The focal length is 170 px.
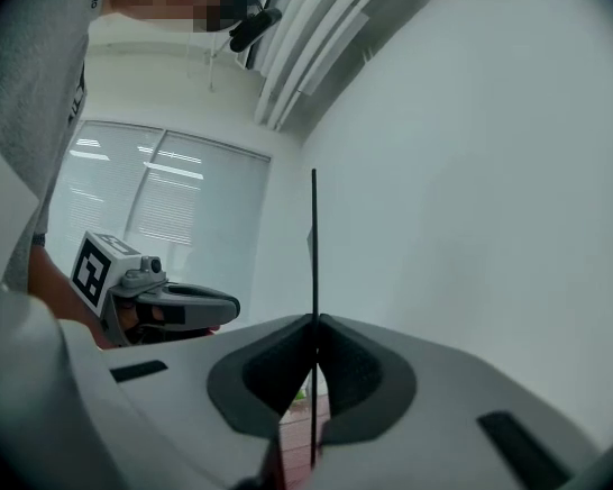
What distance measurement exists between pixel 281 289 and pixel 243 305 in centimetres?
32.6

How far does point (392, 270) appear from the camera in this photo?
527 millimetres

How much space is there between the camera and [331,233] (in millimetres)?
898

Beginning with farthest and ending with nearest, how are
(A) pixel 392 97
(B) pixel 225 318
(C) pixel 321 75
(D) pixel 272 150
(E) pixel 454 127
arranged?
(D) pixel 272 150
(C) pixel 321 75
(A) pixel 392 97
(E) pixel 454 127
(B) pixel 225 318

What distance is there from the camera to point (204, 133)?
1276 mm

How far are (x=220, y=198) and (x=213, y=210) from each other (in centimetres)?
12.1

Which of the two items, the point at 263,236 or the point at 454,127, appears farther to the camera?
the point at 263,236

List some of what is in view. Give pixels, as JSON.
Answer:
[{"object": "notebook", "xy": [314, 242]}]

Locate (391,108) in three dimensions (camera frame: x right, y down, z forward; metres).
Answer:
(0.406, -0.653, 0.612)

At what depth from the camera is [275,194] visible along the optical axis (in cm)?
149.5

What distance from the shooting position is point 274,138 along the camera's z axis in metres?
1.598

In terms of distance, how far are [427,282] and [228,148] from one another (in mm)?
1760

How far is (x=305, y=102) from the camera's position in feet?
5.838

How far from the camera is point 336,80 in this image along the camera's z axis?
4.564ft

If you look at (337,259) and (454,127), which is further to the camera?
(337,259)

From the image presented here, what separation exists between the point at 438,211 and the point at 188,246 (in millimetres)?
1483

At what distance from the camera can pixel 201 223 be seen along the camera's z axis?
1.213m

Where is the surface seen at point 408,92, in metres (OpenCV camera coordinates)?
(0.454, -0.678, 0.514)
